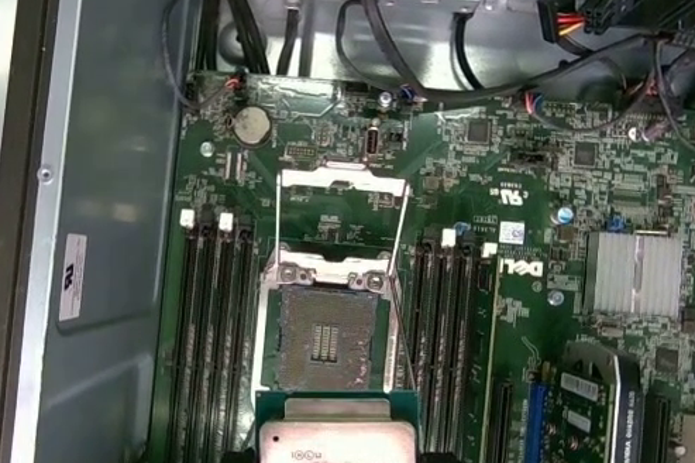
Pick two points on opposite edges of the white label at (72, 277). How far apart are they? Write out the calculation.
Real span ≈ 3.0 cm
Edge pixels: (69, 320), (76, 234)
Span in the image = sqrt((76 - 69)^2 + (320 - 234)^2) = 86 px
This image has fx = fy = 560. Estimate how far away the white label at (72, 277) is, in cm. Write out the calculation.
Depth = focal length * real span / span in the image = 560 * 3.0 / 86 = 19.5 cm
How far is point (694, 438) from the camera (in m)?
0.286
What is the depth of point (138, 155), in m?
0.250
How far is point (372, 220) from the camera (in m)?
0.303
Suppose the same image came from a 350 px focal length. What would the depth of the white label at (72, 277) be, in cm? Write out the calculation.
Depth = focal length * real span / span in the image = 350 * 3.0 / 86 = 12.2 cm
